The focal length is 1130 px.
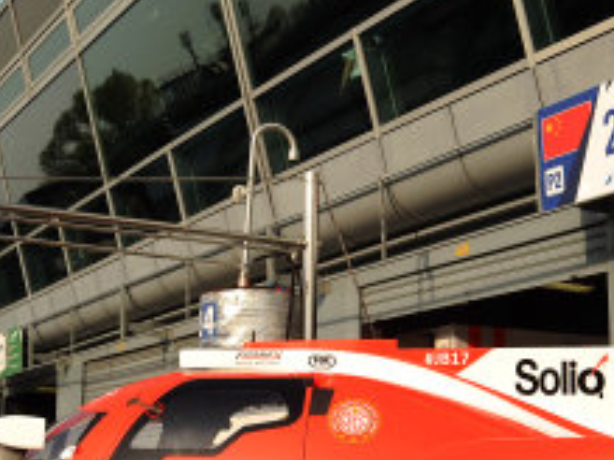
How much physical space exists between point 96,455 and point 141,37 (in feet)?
56.2

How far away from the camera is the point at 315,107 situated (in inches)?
685

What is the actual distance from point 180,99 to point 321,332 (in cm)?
559

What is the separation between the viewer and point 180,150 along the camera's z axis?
21.0 m

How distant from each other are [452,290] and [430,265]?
22.2 inches

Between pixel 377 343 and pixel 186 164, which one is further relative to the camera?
pixel 186 164

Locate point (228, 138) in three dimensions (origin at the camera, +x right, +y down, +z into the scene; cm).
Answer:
(-133, -155, 1954)

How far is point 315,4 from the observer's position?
16956 millimetres

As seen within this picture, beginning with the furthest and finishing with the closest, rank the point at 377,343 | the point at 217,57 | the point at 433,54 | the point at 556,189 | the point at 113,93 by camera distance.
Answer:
1. the point at 113,93
2. the point at 217,57
3. the point at 433,54
4. the point at 556,189
5. the point at 377,343

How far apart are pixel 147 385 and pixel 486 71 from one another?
9.52 metres

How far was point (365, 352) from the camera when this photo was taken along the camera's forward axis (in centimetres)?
545

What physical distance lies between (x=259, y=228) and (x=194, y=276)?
323cm

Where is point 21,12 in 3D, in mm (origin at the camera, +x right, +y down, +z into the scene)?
(-6787, -5157, 27524)

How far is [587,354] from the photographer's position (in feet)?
16.7

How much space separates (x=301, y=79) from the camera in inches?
692

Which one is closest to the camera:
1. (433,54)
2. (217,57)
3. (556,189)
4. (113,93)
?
(556,189)

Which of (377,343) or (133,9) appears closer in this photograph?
(377,343)

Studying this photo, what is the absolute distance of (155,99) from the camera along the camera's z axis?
70.7 ft

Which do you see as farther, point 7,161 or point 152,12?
point 7,161

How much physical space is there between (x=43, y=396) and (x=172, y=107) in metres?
17.4

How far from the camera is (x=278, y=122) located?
18281mm

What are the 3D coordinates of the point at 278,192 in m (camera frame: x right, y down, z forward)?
(-0.45, -0.61, 18.42)

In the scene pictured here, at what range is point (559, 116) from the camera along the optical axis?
41.1ft
